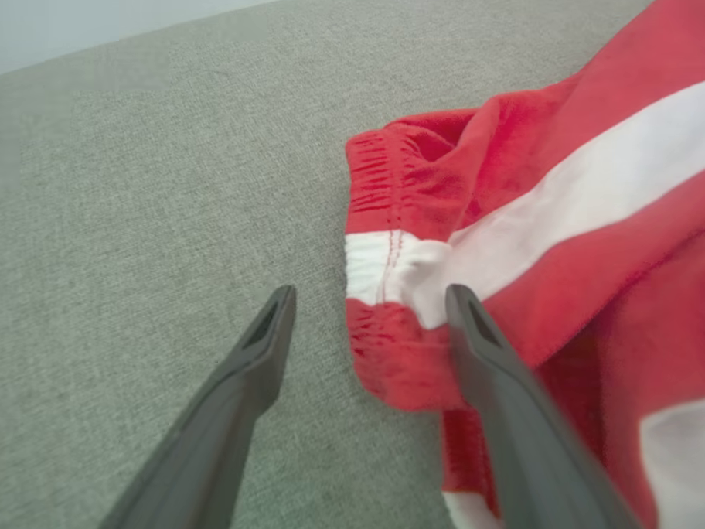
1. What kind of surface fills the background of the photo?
It is a plain grey-green surface with a fine, fabric-like texture.
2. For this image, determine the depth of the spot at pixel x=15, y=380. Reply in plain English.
The spot at pixel x=15, y=380 sits about 4.7 inches away.
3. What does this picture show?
A gripper's two dark fingers reach toward a crumpled piece of red and white fabric with a gathered edge, lying on a plain grey-green surface.
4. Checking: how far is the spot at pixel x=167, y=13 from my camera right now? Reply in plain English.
The depth is 14.9 inches.
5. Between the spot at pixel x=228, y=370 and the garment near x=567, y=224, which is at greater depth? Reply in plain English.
The garment near x=567, y=224, by depth.
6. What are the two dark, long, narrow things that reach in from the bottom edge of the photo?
The gripper's fingers
